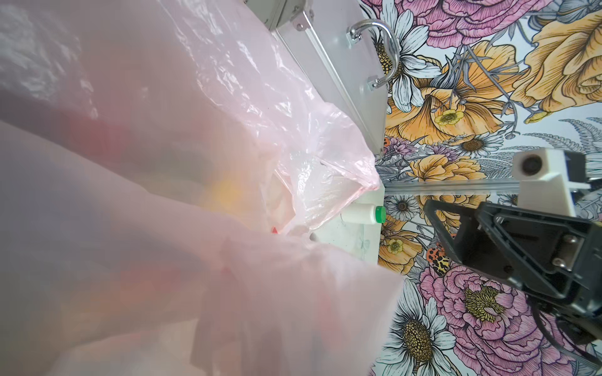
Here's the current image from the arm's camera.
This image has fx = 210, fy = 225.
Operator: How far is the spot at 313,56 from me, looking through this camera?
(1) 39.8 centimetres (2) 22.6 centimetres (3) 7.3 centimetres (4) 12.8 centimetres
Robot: 2
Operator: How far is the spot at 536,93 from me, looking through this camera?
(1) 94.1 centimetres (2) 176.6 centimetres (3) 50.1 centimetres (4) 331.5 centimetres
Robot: 3
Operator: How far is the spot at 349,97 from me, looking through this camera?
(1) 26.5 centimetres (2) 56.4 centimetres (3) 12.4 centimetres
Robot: 1
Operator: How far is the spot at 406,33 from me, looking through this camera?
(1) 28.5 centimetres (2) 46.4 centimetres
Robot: 2
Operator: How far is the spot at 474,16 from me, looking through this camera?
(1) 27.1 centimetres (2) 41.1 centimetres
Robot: 2
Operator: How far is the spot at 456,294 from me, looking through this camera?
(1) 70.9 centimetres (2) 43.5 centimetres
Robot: 1
